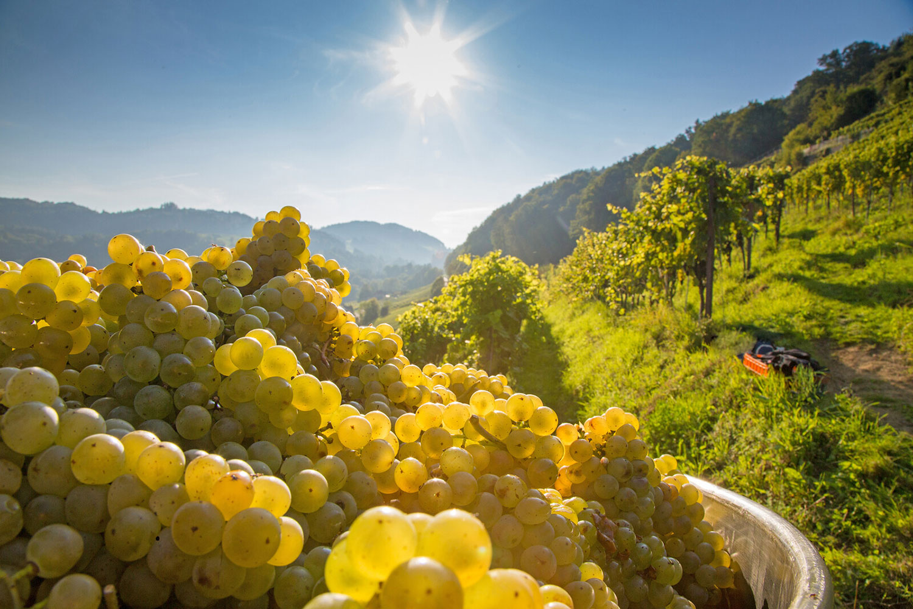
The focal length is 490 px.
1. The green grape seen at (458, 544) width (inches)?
roughly 0.6 in
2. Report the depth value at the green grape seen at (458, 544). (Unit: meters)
roughly 0.100 m
